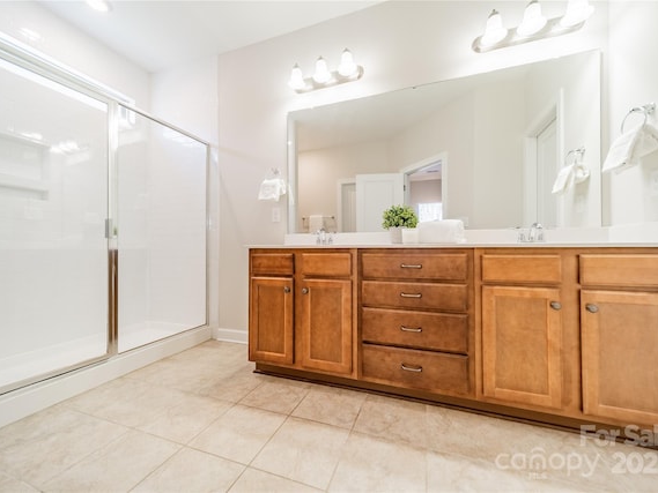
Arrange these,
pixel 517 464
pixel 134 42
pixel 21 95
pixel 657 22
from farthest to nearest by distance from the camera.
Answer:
pixel 134 42
pixel 21 95
pixel 657 22
pixel 517 464

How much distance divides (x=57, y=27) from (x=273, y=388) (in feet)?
11.0

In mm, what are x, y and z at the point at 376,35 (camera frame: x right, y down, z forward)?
(367, -1620, 2028)

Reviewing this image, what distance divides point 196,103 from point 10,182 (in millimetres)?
1583

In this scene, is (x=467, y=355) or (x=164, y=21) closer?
(x=467, y=355)

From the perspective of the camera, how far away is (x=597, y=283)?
3.73 feet

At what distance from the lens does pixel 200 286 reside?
2606mm

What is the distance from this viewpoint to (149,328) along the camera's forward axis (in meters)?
2.44

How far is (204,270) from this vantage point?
2602 mm

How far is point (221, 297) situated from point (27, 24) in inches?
101

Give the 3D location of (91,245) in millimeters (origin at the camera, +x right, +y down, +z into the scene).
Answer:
(-1836, -8, 2064)

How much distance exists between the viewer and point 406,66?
1.95m

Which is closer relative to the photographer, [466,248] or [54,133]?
[466,248]

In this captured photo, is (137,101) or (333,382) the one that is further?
(137,101)

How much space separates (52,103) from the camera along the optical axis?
2.14 metres

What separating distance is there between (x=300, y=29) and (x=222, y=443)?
9.62 ft

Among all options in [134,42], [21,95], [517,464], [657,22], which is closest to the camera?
[517,464]

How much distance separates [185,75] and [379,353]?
323 centimetres

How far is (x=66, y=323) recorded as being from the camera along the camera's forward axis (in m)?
2.15

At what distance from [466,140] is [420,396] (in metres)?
1.63

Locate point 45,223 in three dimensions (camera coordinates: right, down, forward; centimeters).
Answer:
(-218, -18, 205)

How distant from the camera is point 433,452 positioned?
1101mm

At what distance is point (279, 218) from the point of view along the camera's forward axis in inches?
92.4
